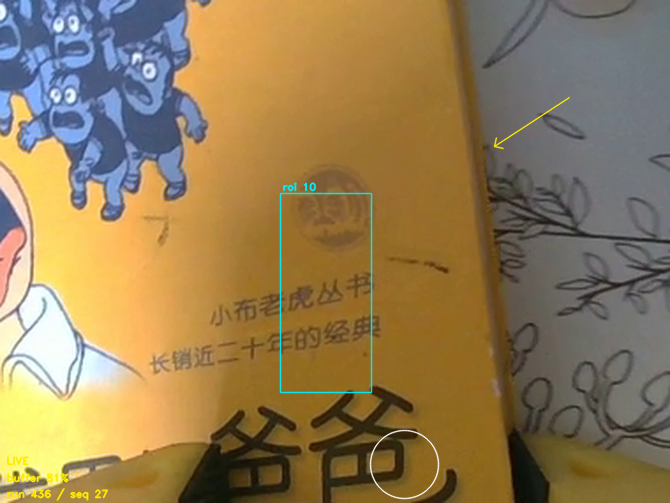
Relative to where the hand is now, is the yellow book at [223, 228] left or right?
left
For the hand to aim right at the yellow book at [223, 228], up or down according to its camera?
up
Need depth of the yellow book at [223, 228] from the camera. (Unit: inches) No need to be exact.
about 4 inches
